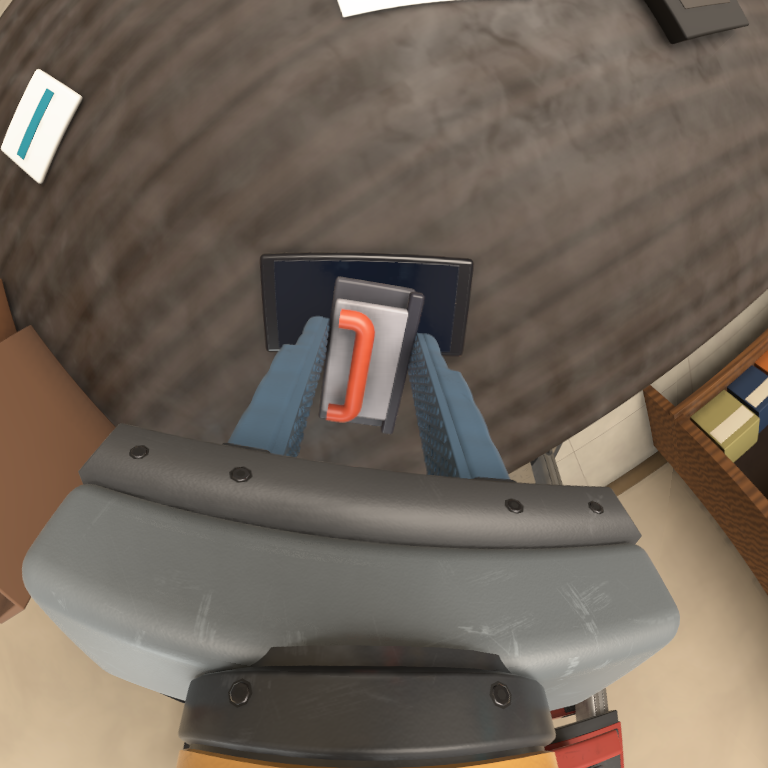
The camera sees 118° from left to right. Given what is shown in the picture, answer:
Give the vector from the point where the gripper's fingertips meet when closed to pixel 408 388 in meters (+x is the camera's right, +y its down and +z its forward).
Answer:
(0.029, 0.025, 0.110)

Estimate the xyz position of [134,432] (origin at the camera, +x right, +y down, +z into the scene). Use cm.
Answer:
(-5.7, 1.1, 7.2)

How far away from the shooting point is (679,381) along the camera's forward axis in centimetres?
116.3

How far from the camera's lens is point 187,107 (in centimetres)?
19.9

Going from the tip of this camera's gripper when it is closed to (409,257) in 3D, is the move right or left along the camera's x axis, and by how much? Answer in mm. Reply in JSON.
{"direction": "right", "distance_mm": 26}

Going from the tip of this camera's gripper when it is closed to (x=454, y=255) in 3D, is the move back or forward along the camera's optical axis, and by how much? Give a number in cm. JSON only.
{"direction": "forward", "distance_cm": 5.8}

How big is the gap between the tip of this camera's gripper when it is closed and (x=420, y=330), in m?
0.086

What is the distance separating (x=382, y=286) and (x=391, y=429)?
8.7 cm

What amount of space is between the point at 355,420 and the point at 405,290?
8.7 centimetres

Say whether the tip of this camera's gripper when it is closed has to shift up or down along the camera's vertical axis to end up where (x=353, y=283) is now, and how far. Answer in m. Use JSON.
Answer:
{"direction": "up", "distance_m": 0.032}

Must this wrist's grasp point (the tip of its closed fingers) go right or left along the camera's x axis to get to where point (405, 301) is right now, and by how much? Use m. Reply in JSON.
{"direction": "right", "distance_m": 0.020}

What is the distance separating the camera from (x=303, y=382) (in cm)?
13.1

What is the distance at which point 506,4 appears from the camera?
0.543 ft

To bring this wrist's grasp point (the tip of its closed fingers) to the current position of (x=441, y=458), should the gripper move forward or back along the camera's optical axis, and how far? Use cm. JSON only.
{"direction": "back", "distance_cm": 8.8}

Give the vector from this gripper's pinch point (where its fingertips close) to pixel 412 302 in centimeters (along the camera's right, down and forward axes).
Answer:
(2.3, -2.1, -1.5)

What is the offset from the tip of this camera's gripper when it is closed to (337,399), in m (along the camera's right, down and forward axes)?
(-0.019, 0.031, 0.011)

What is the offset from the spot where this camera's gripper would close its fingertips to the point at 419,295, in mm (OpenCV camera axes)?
(27, -25, -16)

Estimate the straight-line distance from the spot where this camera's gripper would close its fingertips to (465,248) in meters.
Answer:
0.119

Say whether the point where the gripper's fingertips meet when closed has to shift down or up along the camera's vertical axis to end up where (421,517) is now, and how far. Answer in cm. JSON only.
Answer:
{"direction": "down", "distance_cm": 4.8}
